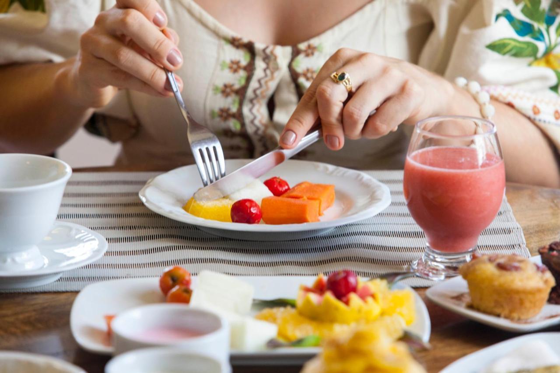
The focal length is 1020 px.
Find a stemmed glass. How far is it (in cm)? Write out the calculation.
Pixel: (452, 188)
Endpoints: (442, 279), (460, 116)
Apparent size = √((460 − 442)² + (279 − 116)²) = 164 px
True size ≈ 14.0 cm
Depth = focal length × true size ÷ apparent size = 1020 × 14.0 ÷ 164 = 87.1 cm
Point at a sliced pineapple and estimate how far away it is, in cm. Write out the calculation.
Pixel: (325, 328)
Endpoints: (256, 317), (402, 328)
Apparent size = √((402 − 256)² + (328 − 317)²) = 146 px
True size ≈ 10.2 cm
Depth = focal length × true size ÷ apparent size = 1020 × 10.2 ÷ 146 = 71.3 cm
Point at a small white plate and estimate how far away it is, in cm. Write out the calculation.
Pixel: (151, 293)
Endpoints: (73, 309), (428, 321)
Apparent size = √((428 − 73)² + (321 − 309)²) = 355 px
True size ≈ 26.4 cm
Depth = focal length × true size ÷ apparent size = 1020 × 26.4 ÷ 355 = 75.9 cm
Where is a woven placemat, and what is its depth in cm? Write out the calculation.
Pixel: (243, 257)
Endpoints: (59, 217), (525, 249)
Apparent size = √((525 − 59)² + (249 − 217)²) = 467 px
True size ≈ 42.9 cm
Depth = focal length × true size ÷ apparent size = 1020 × 42.9 ÷ 467 = 93.7 cm
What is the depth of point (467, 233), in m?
0.878
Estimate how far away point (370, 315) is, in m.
0.715
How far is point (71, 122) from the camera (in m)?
1.315
